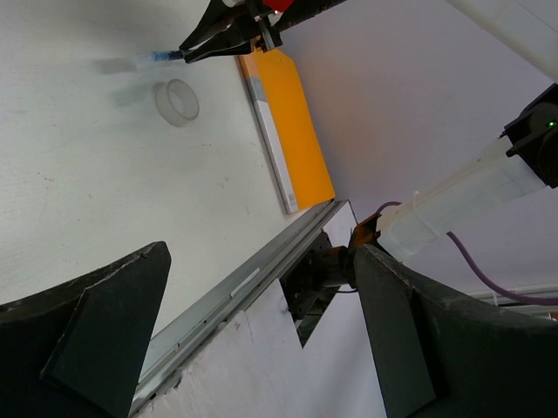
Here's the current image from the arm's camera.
Tell me the depth offset from the spot at pixel [336, 373] to the spot at pixel [371, 389]. Answer in centimeters. Tell me briefly.

About 10.3 cm.

What's farther from the viewpoint: the spot at pixel [316, 80] or the spot at pixel [150, 286]? Answer in a sentence.

I'd go with the spot at pixel [316, 80].

Can you measure the spot at pixel [148, 259] to the spot at pixel [343, 345]? Answer in centimeters. Answer in a sentence.

The distance is about 57.9 cm.

What is the distance between the spot at pixel [336, 373] and the spot at pixel [371, 389], measured point to point? Answer in centimeters. Tell me briefly.

Estimated: 16.1 cm.

Which is nearer to us in this shot, the spot at pixel [343, 345] or the spot at pixel [145, 389]? Answer in a sentence.

It looks like the spot at pixel [145, 389] is nearer.

Check whether the distance from the camera to the spot at pixel [148, 259] exceeds 19 cm. (Y/N)

N

